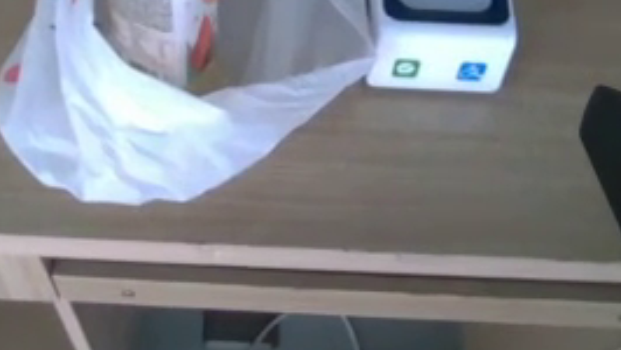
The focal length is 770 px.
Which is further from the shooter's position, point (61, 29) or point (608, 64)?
point (608, 64)

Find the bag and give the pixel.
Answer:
[234,68]

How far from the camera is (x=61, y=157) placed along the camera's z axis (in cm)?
43.0

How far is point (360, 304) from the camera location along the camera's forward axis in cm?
57.0

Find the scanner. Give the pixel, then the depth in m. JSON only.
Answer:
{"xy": [444, 3], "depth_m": 0.510}

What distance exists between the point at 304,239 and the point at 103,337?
16.15 inches

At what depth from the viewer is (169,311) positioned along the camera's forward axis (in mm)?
1153

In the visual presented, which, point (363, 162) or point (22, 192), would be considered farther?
point (363, 162)

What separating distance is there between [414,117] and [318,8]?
96 mm

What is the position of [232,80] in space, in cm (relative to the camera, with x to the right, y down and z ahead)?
(-5.6, -6.3, 52.2)

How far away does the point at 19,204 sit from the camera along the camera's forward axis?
17.86 inches

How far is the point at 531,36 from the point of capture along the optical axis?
1.901ft

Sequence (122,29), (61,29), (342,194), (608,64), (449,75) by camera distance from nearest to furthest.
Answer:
(61,29), (122,29), (342,194), (449,75), (608,64)

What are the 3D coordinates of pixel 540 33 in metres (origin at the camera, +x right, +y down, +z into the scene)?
(0.160, -0.101, 0.582)

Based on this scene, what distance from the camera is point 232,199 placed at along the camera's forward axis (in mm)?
473

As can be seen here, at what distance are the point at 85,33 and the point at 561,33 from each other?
0.357 m

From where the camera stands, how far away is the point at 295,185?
485mm

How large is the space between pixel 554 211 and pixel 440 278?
0.093m

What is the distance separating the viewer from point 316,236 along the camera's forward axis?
46.7cm
